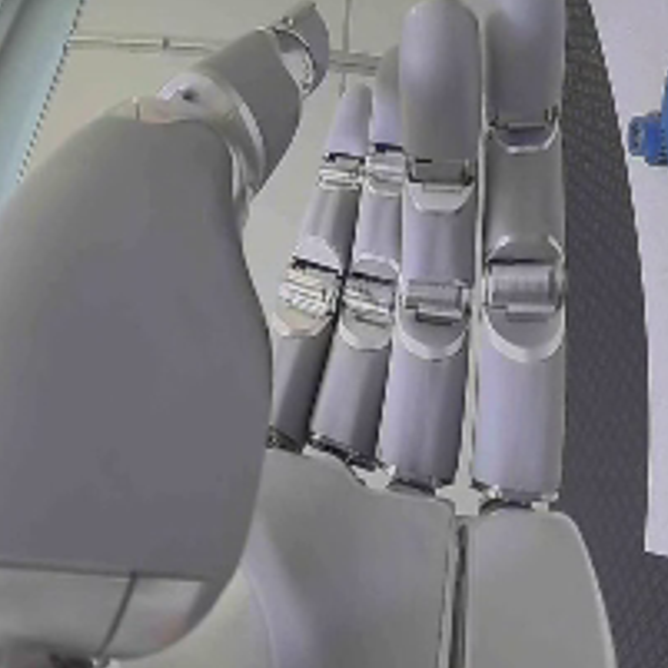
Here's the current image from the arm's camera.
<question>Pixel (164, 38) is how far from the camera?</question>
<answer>1.081 m.</answer>
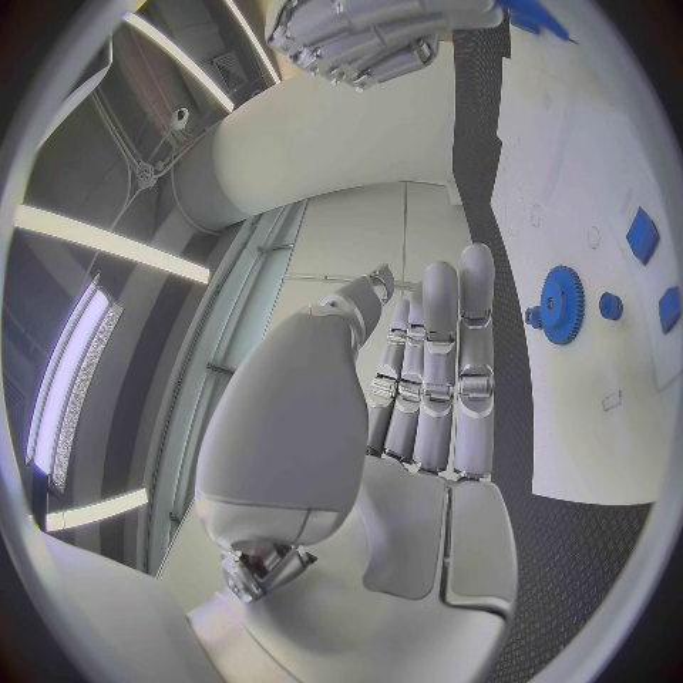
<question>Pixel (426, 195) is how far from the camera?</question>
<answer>1.266 m.</answer>
